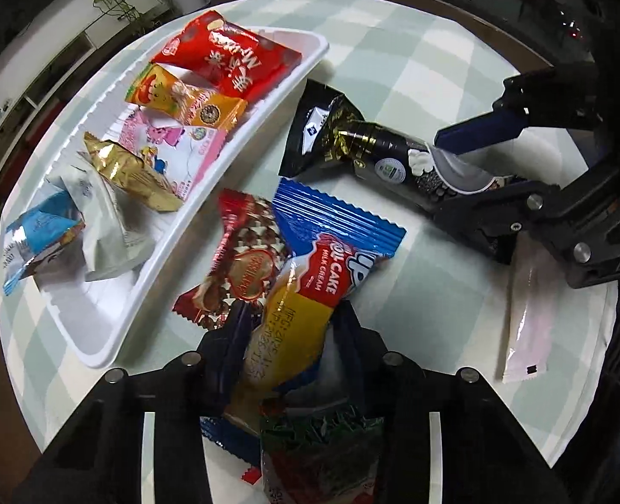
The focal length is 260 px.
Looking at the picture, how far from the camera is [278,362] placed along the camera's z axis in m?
0.098

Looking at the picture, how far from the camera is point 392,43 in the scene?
20.5 centimetres

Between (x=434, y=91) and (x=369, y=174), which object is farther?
(x=434, y=91)

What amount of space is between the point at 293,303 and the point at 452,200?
90 mm

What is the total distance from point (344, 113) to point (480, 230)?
0.318ft

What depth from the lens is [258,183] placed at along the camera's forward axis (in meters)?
0.152

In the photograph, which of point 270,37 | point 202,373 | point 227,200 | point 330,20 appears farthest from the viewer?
point 330,20

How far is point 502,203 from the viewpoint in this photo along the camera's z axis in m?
0.096

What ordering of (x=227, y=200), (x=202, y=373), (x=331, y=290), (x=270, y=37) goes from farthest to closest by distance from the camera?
(x=270, y=37) > (x=227, y=200) > (x=331, y=290) > (x=202, y=373)

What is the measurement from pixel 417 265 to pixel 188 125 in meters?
0.174

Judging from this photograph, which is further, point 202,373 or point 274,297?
point 274,297

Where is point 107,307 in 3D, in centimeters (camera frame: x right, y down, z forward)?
(-14.0, 4.1, 14.1)

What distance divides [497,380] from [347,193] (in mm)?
149

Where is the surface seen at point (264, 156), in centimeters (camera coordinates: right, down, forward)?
(-2.8, -6.0, 15.6)

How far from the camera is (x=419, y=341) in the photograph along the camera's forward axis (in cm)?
12.5

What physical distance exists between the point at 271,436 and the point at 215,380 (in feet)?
0.118

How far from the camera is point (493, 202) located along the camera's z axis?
0.324 ft

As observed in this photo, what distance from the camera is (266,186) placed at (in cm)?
15.1

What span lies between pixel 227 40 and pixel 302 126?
0.355 feet

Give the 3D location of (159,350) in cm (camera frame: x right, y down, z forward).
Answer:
(-8.7, 5.9, 12.9)

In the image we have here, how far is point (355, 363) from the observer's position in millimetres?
83

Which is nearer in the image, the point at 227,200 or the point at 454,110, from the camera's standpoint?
the point at 227,200

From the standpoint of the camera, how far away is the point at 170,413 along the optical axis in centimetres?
5.3
